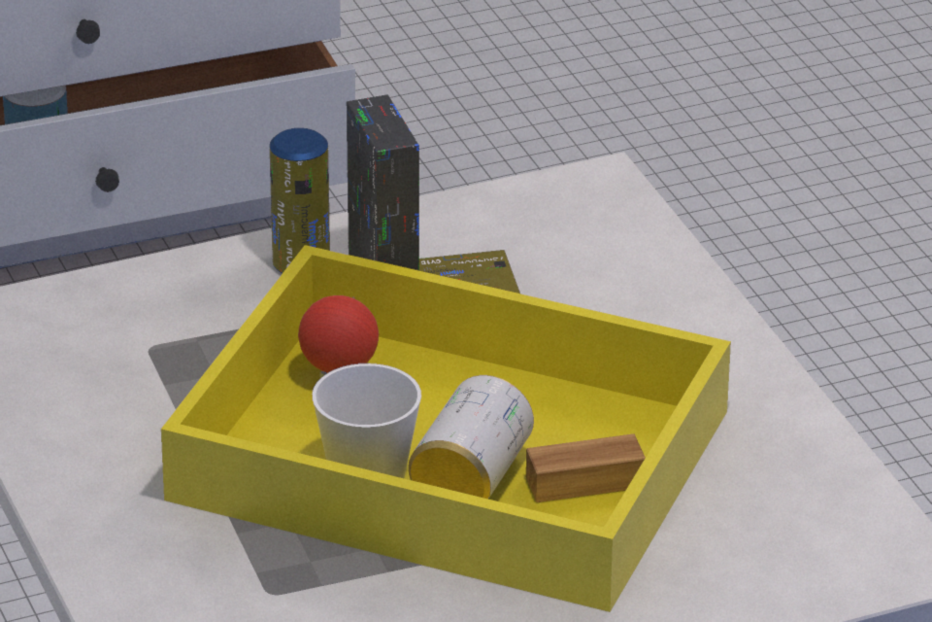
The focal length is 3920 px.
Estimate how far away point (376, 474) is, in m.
3.215
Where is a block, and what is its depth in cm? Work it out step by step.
Position in the image: (582, 467)
Edge pixels: (526, 476), (643, 460)
Size in pixels = √((643 - 526)² + (476 - 460)²) = 118 px
True size ≈ 10.0 cm
Distance from the camera = focal length × true size / size in pixels = 3920 × 10.0 / 118 = 332.2 cm
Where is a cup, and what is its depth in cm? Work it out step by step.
Position in the image: (368, 416)
Edge pixels: (314, 405), (414, 426)
Size in pixels = √((414 - 314)² + (426 - 405)²) = 102 px
True size ≈ 9.0 cm
Distance from the camera = focal length × true size / size in pixels = 3920 × 9.0 / 102 = 345.9 cm
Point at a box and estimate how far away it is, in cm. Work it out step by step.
Position in the image: (382, 184)
Edge pixels: (382, 95), (382, 261)
Size in pixels = 261 - 95 = 166 px
True size ≈ 14.8 cm
Distance from the camera = focal length × true size / size in pixels = 3920 × 14.8 / 166 = 349.5 cm
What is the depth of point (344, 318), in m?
3.395
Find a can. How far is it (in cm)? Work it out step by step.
Position in the image: (298, 193)
Edge pixels: (298, 127), (301, 249)
Size in pixels = √((301 - 298)² + (249 - 127)²) = 122 px
True size ≈ 11.1 cm
Distance from the camera = focal length × true size / size in pixels = 3920 × 11.1 / 122 = 356.7 cm
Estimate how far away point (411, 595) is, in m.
3.205
